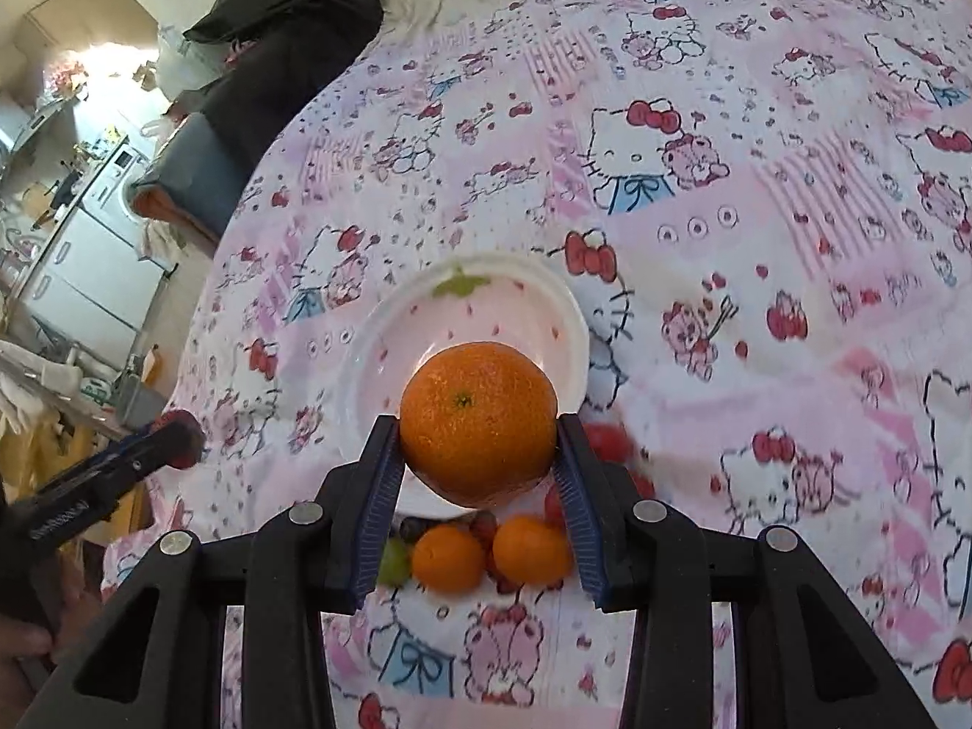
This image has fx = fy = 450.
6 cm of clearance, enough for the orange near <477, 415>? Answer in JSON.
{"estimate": true}
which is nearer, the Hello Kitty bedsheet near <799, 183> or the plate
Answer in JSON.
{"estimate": "Hello Kitty bedsheet"}
